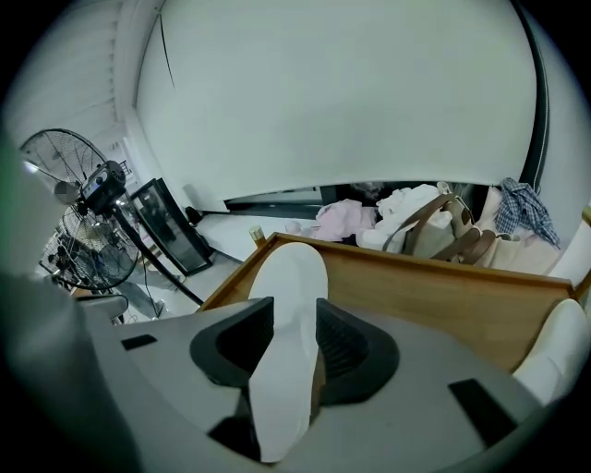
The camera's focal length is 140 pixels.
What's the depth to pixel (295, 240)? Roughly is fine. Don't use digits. Twenty-five centimetres.
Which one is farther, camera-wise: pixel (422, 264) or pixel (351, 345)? Pixel (422, 264).
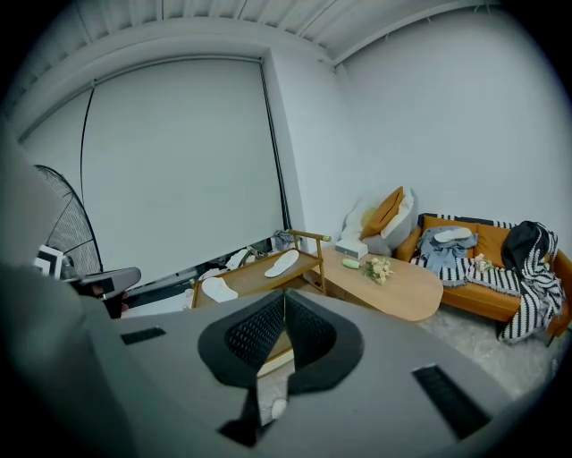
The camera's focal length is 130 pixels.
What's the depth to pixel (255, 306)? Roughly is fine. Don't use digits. Eight centimetres.
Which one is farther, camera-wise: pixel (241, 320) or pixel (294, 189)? Pixel (294, 189).
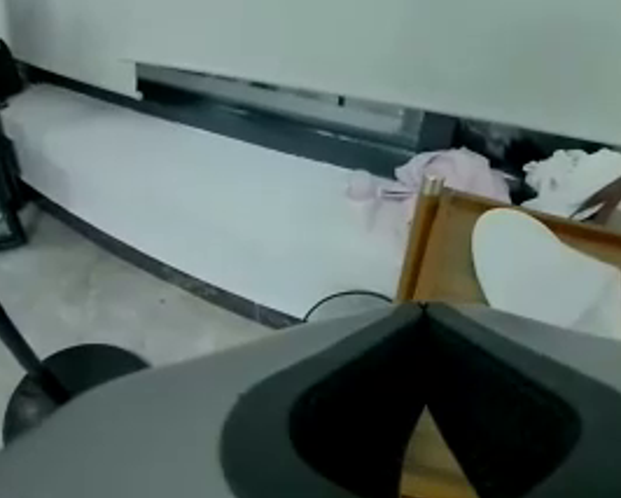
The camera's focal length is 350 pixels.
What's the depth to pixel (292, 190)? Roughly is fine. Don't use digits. Eighty-nine centimetres.
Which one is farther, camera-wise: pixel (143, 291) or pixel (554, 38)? Pixel (143, 291).
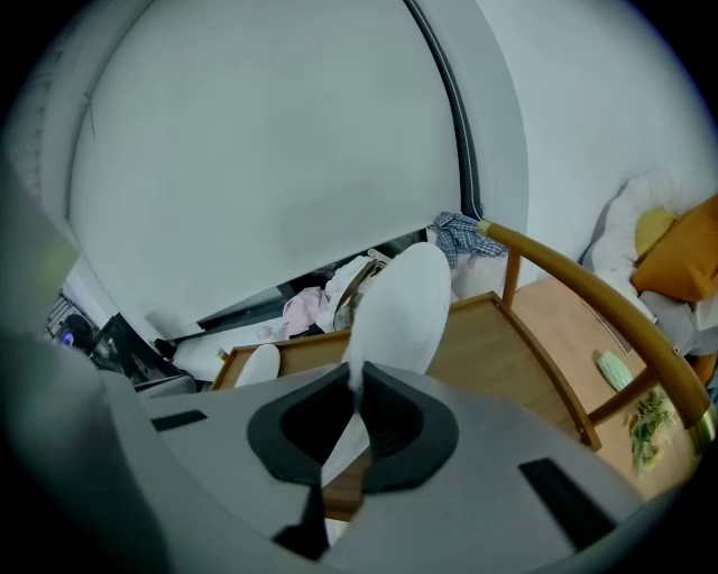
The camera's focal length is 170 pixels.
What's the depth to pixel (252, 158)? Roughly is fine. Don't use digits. Forty-three centimetres.
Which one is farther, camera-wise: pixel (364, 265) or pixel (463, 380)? Pixel (364, 265).
